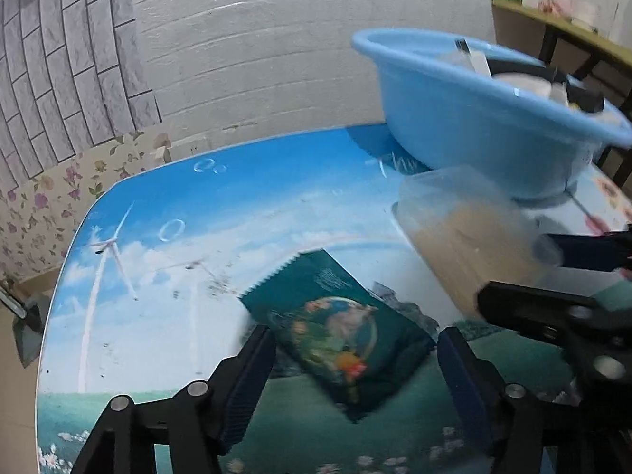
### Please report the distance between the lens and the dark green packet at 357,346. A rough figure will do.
5 inches

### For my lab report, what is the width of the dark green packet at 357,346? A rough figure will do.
2 inches

